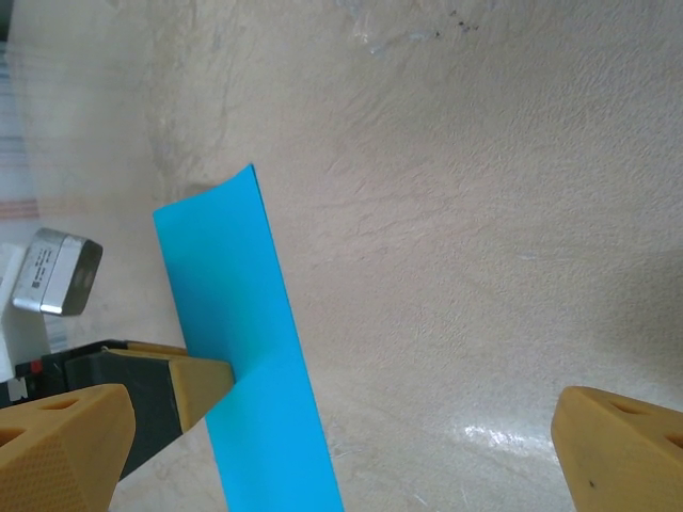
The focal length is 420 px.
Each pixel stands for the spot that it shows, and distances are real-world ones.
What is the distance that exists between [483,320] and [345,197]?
0.07 metres

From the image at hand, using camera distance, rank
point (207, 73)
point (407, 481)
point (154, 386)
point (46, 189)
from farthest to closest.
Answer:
point (46, 189), point (207, 73), point (154, 386), point (407, 481)

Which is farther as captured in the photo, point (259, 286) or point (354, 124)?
point (259, 286)

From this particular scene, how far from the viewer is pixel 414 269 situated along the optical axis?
5.78 inches

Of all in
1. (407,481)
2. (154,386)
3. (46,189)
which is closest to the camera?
(407,481)

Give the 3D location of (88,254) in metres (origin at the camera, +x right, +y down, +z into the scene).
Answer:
(-0.138, 0.000, 0.230)

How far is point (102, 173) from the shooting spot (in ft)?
1.25

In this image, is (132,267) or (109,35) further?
(132,267)

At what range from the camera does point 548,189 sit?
111mm

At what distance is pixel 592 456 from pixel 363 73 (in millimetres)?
130

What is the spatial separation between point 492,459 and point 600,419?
0.225 ft

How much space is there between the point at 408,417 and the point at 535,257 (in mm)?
81

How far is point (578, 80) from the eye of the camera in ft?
0.33

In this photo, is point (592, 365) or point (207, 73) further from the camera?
point (207, 73)

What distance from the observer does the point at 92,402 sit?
82 millimetres

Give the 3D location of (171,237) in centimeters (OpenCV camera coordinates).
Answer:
(-11.1, -1.1, 27.8)

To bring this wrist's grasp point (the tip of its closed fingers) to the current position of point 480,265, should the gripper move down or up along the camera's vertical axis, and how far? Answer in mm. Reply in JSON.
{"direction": "up", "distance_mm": 30}

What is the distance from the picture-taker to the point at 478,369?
0.14m

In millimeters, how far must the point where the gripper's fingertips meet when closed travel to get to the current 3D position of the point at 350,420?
100

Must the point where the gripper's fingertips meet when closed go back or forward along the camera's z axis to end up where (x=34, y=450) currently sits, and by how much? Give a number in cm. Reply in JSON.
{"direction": "back", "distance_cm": 2.7}

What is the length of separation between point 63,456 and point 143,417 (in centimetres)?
13.8

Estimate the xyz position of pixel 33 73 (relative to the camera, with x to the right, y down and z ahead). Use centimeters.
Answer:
(-38.2, -22.6, 52.1)

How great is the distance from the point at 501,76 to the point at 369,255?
0.07 metres

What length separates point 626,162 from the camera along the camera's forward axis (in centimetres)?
9.7

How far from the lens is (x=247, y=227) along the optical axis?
0.720 feet

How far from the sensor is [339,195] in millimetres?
167

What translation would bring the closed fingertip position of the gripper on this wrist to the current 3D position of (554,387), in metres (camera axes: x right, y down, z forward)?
(0.060, 0.004, 0.024)
